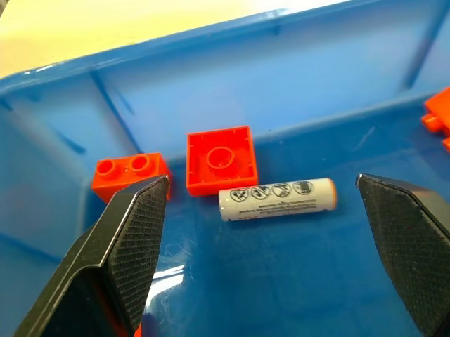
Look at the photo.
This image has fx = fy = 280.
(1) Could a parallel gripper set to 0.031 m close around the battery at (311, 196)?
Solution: yes
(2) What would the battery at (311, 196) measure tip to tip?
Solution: 0.05 m
